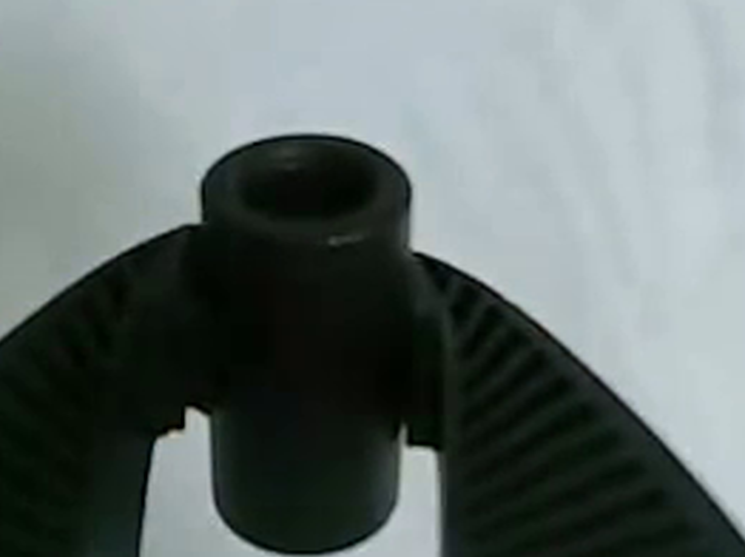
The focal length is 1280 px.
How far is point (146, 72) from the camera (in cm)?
18.4
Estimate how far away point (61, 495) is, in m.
0.096
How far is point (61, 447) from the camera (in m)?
0.101
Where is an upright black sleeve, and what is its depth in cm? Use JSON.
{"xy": [308, 325], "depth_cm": 12.1}
